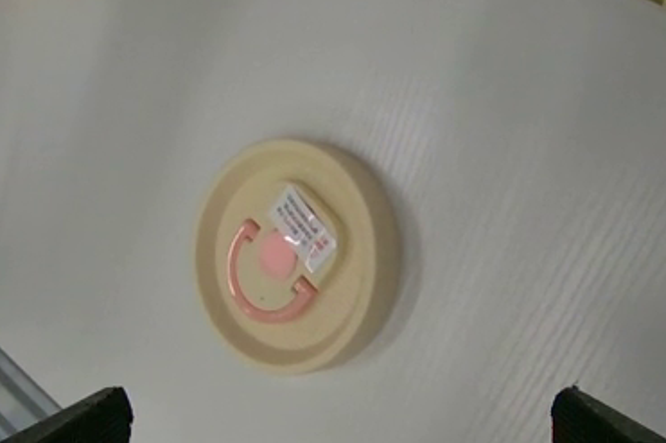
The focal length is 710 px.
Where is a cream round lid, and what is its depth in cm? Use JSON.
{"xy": [295, 244], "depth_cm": 33.5}
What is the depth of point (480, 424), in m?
0.31
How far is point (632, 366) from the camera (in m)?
0.27
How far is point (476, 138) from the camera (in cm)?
30.2
